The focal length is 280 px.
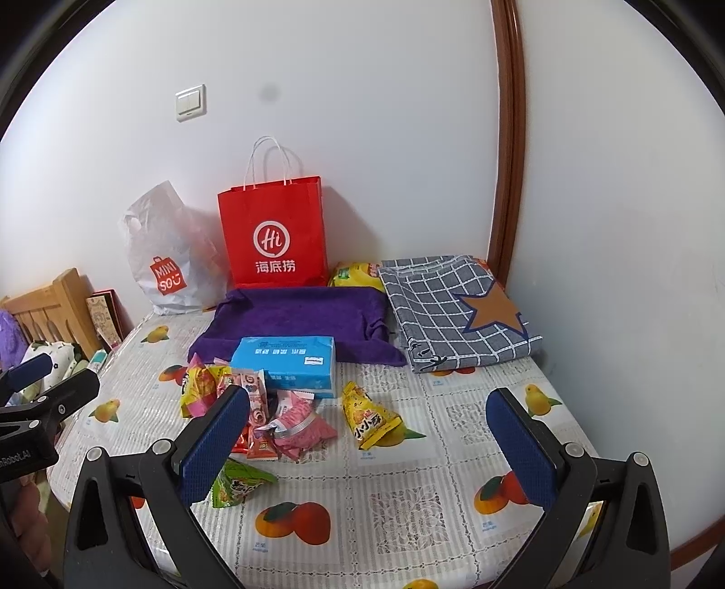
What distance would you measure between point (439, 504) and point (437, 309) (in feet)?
1.247

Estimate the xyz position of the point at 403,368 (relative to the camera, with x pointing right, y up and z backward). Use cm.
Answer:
(5.9, -9.9, -44.6)

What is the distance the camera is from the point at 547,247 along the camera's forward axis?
0.534 m

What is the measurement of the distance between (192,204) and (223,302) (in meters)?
0.304

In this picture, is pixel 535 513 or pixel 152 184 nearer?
pixel 535 513

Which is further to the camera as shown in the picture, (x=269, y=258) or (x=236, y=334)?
(x=269, y=258)

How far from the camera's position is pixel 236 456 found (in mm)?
289

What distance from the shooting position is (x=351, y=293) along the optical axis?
2.028ft

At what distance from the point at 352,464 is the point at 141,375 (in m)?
0.437

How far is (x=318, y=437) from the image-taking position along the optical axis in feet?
1.016

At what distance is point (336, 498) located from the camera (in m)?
0.257

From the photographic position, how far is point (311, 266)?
60.3cm

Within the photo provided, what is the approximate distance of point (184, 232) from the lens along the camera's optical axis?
0.507m

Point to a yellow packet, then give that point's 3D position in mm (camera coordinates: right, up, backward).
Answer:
(369, 417), at (2, -135, -325)

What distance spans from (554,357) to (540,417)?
0.856ft

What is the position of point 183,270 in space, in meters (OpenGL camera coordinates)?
(-0.420, 0.085, -0.532)

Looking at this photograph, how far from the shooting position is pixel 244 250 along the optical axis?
57.7cm

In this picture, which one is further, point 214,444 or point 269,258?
point 269,258
